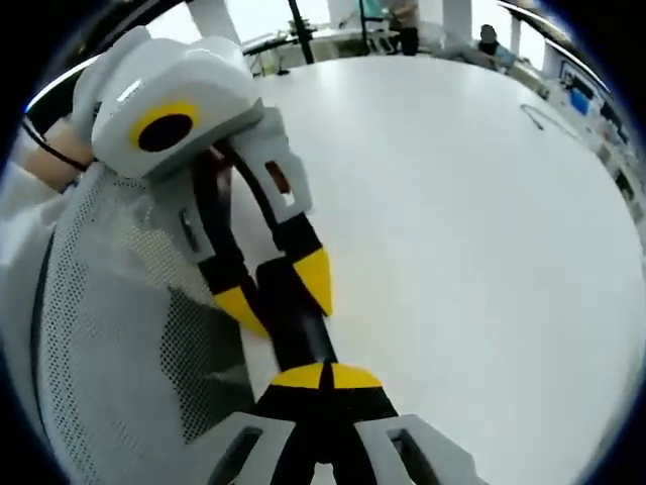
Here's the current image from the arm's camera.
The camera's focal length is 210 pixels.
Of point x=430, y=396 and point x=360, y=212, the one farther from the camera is point x=360, y=212.
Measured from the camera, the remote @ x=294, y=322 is 5.2 inches away.
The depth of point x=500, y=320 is 4.7 inches.
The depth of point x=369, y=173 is 7.8 inches.
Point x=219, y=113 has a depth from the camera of 2.4 inches.
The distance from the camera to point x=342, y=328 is 5.7 inches.
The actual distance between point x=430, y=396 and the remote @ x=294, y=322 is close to 4.3 inches.
